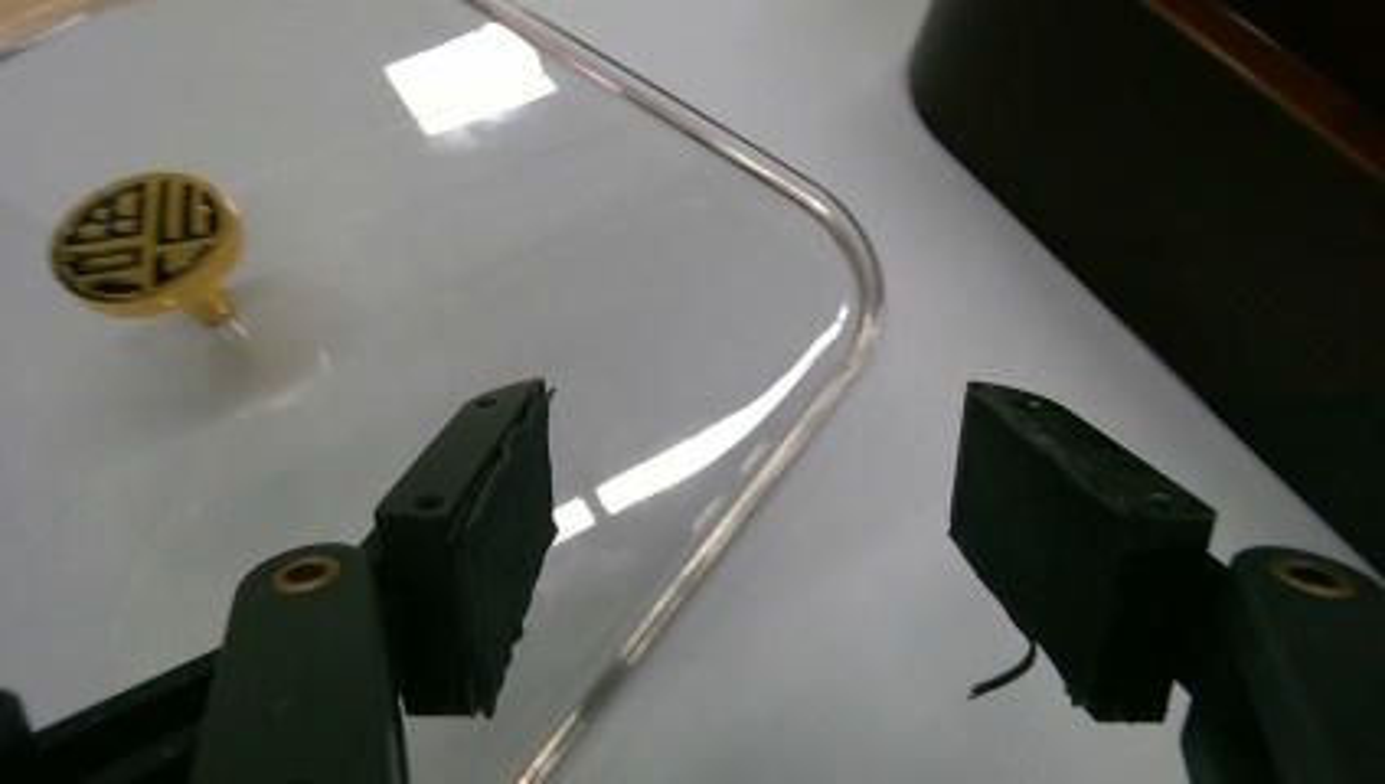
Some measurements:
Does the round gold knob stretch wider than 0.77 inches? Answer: yes
